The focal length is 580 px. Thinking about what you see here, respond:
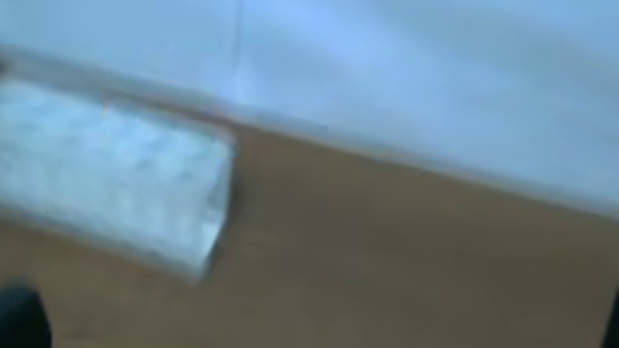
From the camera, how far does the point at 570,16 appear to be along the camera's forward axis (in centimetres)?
45.6

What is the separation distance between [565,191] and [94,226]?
1.402ft

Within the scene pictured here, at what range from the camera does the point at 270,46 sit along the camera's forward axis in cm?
53.2

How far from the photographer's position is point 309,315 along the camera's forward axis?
42.0 centimetres

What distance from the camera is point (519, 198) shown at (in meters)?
0.558

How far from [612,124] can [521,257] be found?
0.475ft

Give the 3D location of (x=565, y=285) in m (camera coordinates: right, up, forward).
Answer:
(0.214, -0.093, 0.481)

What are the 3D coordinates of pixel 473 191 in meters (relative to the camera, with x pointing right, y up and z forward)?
(0.159, -0.017, 0.556)

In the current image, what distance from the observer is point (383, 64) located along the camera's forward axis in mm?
519

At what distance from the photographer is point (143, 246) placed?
1.433 ft

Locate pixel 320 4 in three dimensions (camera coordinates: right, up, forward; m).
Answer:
(0.010, 0.148, 0.497)

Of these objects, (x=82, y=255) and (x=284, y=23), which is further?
(x=284, y=23)

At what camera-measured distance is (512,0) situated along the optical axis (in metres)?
0.459

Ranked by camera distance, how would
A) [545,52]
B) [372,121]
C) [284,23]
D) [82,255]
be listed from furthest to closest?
[372,121]
[284,23]
[545,52]
[82,255]

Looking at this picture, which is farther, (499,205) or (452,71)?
(499,205)

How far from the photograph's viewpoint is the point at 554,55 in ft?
1.568

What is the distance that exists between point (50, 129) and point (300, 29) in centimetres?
23.0

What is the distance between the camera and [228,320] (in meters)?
0.408

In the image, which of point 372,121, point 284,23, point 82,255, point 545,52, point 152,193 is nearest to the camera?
point 152,193

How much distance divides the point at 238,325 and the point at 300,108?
23.5 cm

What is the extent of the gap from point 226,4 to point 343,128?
0.529ft

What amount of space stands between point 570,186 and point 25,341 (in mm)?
547

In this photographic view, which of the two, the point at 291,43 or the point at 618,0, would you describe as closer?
the point at 618,0
